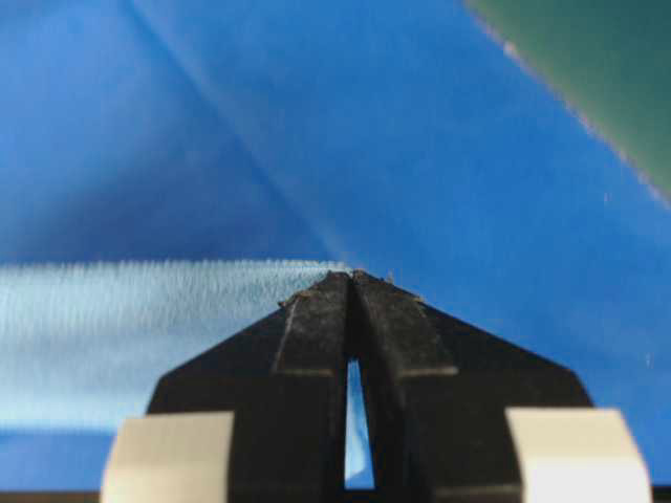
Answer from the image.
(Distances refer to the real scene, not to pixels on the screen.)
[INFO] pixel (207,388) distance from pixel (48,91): 38.2 cm
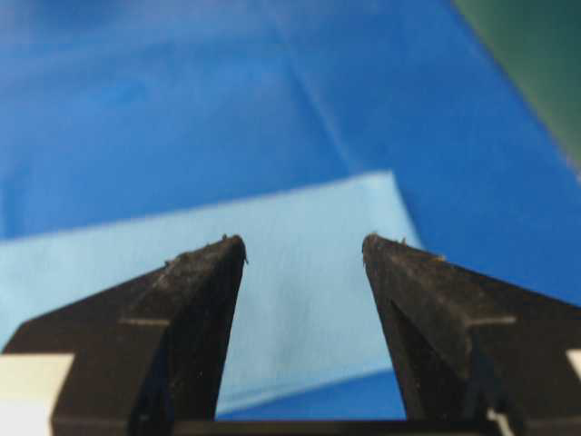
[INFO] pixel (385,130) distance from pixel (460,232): 10.8 cm
